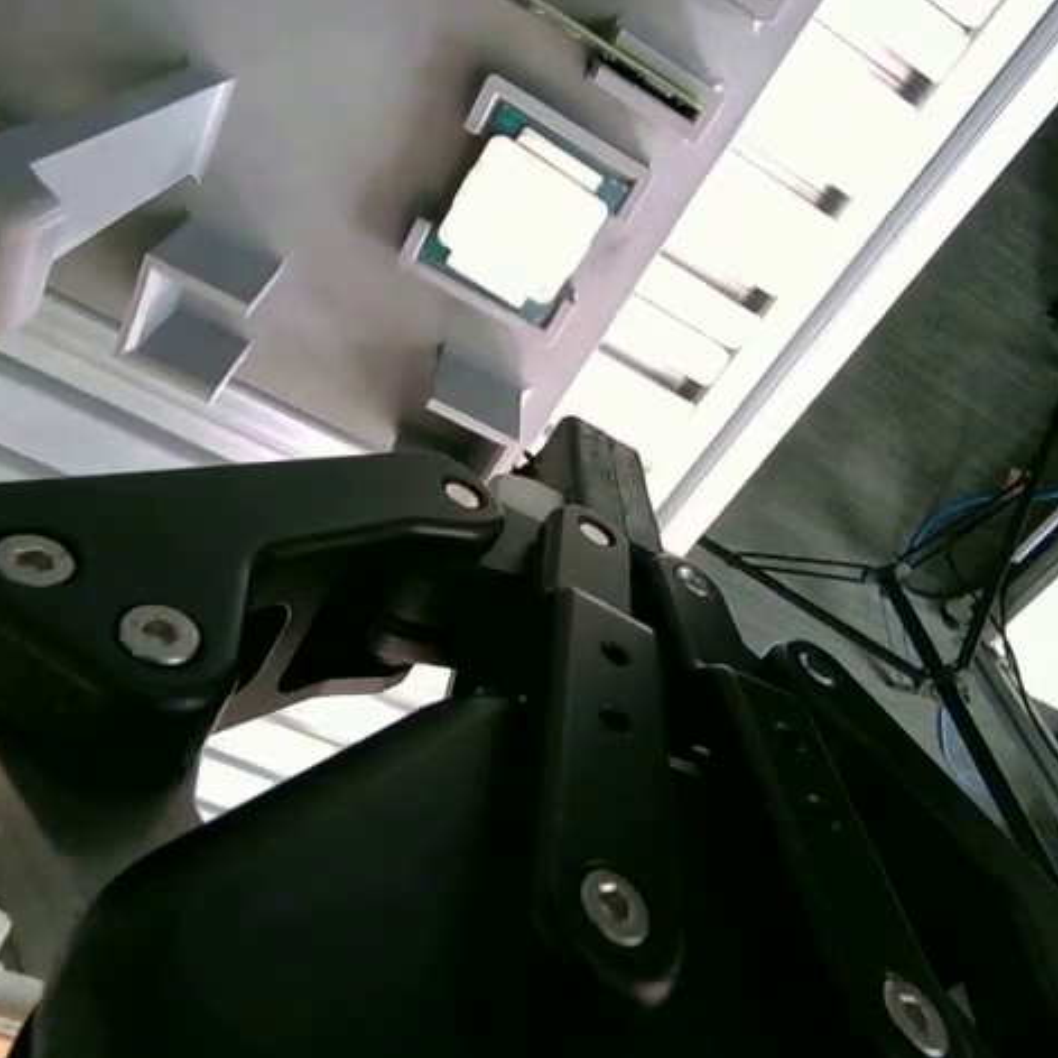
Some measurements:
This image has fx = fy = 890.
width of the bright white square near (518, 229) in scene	1.7in.
